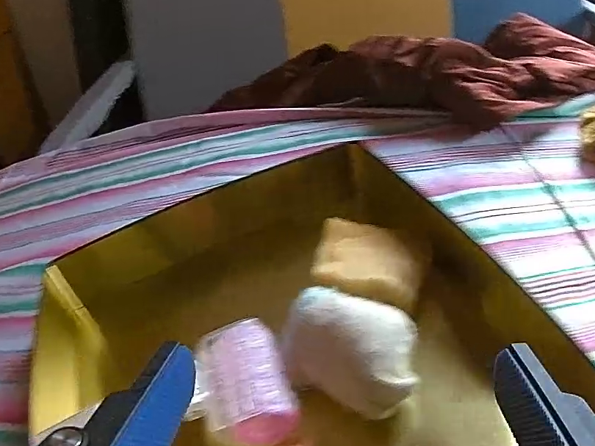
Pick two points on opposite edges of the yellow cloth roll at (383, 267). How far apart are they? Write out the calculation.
True size ≈ 7.2 cm
Edge pixels: (316, 248), (424, 279)
Size in pixels = √((424 − 316)² + (279 − 248)²) = 112 px
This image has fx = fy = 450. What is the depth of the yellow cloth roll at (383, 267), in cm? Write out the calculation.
Depth = focal length × true size / size in pixels = 450 × 7.2 / 112 = 28.9 cm
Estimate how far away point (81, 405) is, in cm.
25.2
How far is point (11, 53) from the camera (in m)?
1.03
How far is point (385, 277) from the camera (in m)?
0.27
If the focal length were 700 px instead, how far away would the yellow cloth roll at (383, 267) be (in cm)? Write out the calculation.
Depth = focal length × true size / size in pixels = 700 × 7.2 / 112 = 45.0 cm
